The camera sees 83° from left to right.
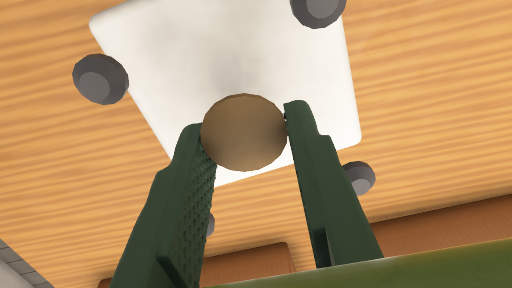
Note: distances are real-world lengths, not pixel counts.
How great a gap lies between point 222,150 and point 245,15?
67 millimetres

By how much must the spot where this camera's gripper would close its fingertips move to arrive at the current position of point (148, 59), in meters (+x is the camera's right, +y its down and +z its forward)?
(-0.051, -0.031, 0.003)

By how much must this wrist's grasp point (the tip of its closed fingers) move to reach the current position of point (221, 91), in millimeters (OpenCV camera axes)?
(-15, -17, 14)

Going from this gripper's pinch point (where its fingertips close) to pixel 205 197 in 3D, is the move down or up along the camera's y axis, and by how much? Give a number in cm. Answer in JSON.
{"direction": "down", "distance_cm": 3.2}

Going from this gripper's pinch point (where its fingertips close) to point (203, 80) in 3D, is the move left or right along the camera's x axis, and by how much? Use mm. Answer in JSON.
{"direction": "left", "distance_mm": 24}

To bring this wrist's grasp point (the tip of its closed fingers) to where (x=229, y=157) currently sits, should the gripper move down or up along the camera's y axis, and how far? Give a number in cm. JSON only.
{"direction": "down", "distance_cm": 1.8}

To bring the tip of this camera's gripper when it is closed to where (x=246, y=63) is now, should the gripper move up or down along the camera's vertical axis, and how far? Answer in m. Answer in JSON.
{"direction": "up", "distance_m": 0.030}

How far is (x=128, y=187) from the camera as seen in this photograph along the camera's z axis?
55.3 cm

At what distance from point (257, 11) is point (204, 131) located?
2.58 inches

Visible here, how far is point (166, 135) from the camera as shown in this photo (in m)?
0.172

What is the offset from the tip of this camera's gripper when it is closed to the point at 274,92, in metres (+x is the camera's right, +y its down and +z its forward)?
(0.014, -0.017, 0.015)

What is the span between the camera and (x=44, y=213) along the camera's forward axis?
579mm

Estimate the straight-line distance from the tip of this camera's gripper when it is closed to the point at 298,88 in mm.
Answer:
36

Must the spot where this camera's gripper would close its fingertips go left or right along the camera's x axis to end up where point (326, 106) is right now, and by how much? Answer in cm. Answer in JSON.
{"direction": "right", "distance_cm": 4.4}

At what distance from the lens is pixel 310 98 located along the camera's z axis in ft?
0.539

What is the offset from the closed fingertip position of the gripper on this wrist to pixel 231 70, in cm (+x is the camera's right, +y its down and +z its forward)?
(-0.9, -2.7, 0.8)

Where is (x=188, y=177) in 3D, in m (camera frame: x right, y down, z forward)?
(-0.023, 0.011, 0.099)

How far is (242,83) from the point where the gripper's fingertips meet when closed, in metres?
0.024

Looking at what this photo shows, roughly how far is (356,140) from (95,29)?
154 millimetres

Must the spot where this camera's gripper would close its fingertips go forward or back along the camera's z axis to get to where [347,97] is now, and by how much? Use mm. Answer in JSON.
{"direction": "forward", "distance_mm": 19}
